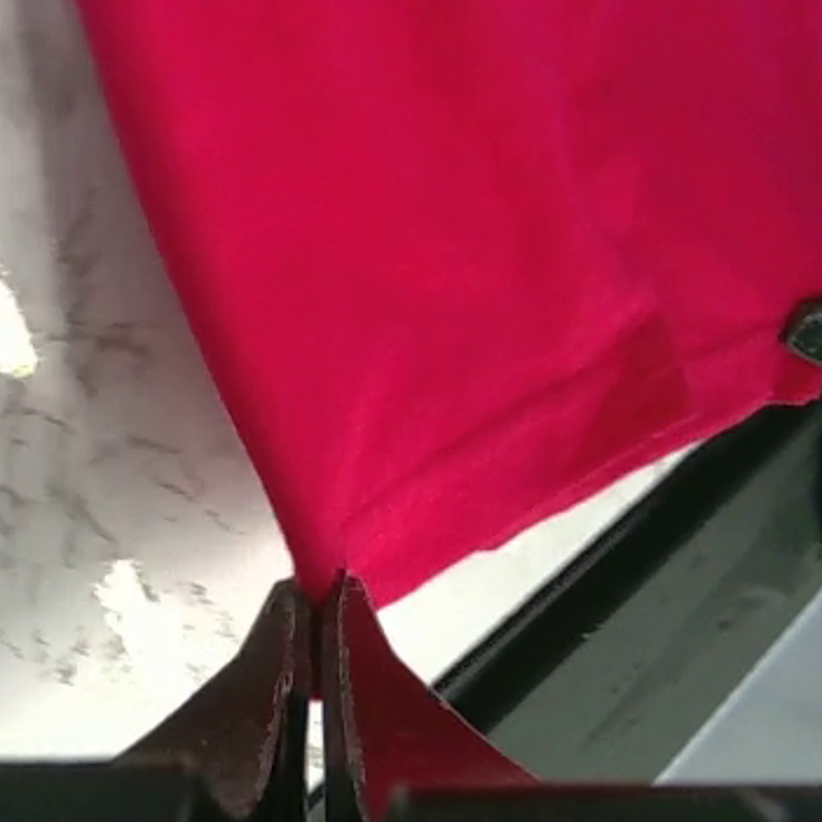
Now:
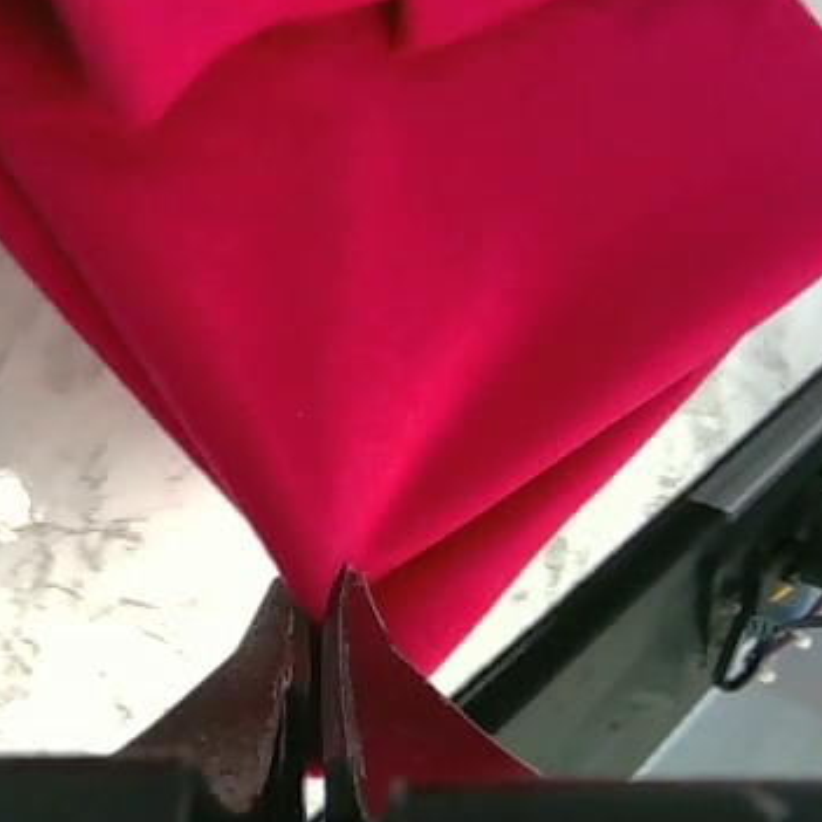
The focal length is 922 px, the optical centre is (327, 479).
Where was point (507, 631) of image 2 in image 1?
[606, 507]
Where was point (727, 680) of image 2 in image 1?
out of view
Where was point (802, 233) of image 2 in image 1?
moved
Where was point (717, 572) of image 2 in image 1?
out of view
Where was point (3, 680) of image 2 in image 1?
out of view
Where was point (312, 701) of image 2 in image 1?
on the gripper
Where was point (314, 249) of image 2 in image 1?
out of view
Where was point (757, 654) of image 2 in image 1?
out of view
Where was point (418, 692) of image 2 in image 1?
on the gripper
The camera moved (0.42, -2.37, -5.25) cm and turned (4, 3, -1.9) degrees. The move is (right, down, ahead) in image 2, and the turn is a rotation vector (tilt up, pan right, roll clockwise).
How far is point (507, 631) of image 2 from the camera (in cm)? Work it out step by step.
Match in image 1: (606, 507)
Lens distortion: small
Corrected for the turn = (606, 507) rotated by (-4, -3, 1.9) degrees = (553, 579)
Shift in y = 579 - 631 = -52 px
Pixels from centre = 579 - 479 = 100 px
Depth = (focal length * move down - pixels from centre * move ahead) / shift = (922 * (-2.37) - 100 * (-5.25)) / (-52) = (-2185.14 - (-525)) / (-52) = -1660.14 / (-52) = 31.9 cm
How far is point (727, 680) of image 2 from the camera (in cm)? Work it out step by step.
Match in image 1: out of view, so can't triangulate
Estimated depth ~ 45.0 cm
